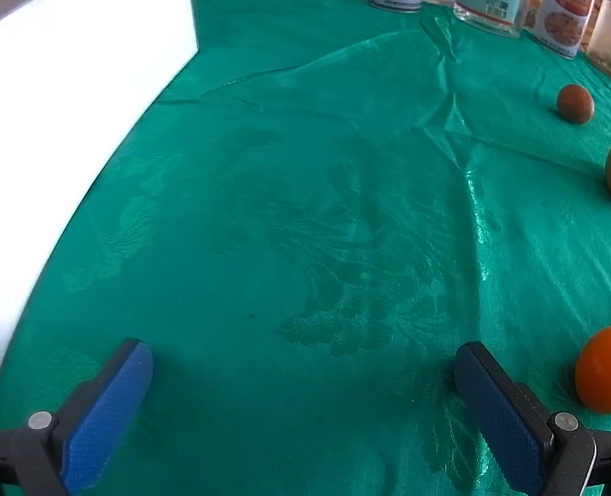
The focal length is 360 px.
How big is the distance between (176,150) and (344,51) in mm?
154

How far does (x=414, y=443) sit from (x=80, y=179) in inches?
7.13

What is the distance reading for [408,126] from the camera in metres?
0.185

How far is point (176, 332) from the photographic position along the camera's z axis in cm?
11.7

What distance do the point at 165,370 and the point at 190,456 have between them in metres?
0.031

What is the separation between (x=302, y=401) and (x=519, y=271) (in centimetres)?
10.2

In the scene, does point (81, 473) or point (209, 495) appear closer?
point (81, 473)

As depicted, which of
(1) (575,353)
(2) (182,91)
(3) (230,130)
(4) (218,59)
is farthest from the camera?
(4) (218,59)

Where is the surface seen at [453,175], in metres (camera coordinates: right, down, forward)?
(0.073, -0.036, 0.163)

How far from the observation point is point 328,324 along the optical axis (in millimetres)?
120

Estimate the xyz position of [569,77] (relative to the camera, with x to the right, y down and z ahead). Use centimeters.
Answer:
(27.2, -17.3, 26.3)

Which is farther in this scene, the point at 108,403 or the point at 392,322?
the point at 392,322

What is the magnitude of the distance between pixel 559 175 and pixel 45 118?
0.874 feet

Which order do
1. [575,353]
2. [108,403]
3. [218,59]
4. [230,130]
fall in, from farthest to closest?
[218,59], [230,130], [575,353], [108,403]

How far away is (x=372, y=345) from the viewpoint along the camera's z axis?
115mm

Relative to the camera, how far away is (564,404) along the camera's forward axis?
98 millimetres

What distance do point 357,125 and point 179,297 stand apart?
127mm

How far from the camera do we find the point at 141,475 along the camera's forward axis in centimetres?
8.8

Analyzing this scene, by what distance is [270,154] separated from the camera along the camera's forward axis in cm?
17.0

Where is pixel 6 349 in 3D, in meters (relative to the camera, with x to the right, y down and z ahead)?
(-0.125, 0.043, 0.106)

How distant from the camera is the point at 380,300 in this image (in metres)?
0.125

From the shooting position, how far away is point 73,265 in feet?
0.432

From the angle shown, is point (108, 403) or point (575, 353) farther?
point (575, 353)
